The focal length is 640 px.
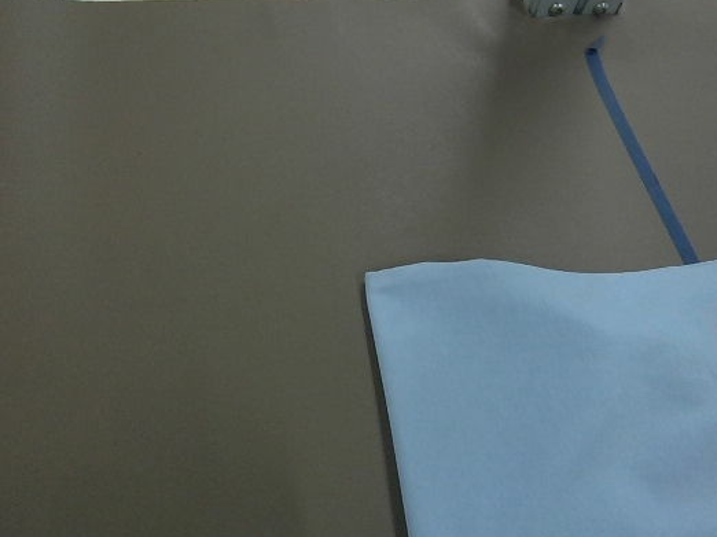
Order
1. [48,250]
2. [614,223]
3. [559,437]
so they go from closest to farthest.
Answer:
[559,437], [48,250], [614,223]

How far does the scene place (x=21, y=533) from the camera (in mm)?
236

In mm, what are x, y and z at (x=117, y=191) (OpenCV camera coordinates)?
(-118, -37, 317)

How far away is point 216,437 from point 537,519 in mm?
136

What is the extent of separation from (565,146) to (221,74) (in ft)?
0.656

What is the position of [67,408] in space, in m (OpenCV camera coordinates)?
(-0.118, 0.057, 0.261)

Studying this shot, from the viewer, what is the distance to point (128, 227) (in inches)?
12.10

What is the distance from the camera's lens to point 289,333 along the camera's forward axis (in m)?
0.290

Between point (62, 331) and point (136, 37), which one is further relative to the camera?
point (136, 37)

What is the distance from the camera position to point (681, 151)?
1.246ft

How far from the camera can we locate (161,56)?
366 mm

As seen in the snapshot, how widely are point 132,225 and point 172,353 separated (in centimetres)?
7.0

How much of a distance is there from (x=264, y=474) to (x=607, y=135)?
0.276 m

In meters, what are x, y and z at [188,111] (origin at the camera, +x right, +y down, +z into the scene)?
(-0.091, -0.084, 0.348)

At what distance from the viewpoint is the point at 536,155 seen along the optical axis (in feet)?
1.192

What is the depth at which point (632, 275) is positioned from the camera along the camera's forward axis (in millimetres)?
328

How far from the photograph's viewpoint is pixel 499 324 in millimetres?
299

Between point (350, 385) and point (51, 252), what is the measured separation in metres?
0.150

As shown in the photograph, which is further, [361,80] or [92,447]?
[361,80]

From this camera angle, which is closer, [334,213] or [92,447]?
[92,447]

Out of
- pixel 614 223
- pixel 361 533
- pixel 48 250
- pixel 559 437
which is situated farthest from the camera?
pixel 614 223

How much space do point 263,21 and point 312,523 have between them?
290 millimetres

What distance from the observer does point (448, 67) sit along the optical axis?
39.1 centimetres
